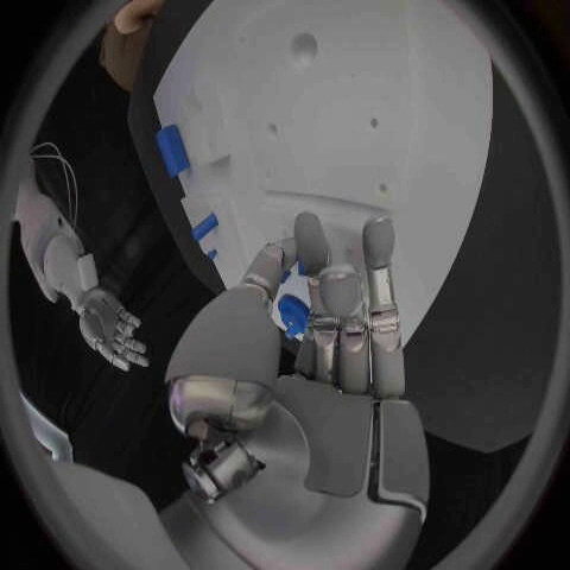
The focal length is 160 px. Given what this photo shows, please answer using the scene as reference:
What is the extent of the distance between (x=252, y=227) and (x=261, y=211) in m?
0.03

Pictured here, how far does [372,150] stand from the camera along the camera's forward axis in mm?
70

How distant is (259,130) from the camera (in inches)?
3.93

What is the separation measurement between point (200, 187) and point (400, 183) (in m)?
0.23

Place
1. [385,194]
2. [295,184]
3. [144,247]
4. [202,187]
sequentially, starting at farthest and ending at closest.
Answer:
[144,247], [202,187], [295,184], [385,194]

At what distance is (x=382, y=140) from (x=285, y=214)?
89 millimetres

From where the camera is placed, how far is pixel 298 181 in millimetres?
106

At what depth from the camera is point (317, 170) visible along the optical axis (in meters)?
0.10

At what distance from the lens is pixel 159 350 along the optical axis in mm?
729

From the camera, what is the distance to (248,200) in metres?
0.15

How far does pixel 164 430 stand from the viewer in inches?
18.80

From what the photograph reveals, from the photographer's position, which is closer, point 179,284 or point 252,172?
point 252,172

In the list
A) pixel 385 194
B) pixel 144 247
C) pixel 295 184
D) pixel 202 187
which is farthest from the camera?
pixel 144 247

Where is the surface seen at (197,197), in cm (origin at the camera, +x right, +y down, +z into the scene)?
(-13.6, -10.7, 20.8)

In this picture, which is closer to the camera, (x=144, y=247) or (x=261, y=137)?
(x=261, y=137)

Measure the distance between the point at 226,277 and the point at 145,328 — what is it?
100.8 centimetres

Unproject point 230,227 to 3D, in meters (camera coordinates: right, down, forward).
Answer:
(-0.071, -0.059, 0.192)

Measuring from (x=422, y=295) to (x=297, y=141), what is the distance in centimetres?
13.1

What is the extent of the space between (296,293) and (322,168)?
13.1cm

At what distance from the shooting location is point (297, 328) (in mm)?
211

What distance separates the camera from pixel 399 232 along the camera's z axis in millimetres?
90

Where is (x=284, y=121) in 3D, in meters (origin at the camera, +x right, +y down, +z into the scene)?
(-0.002, -0.089, 0.087)

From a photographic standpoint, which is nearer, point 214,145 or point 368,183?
point 368,183
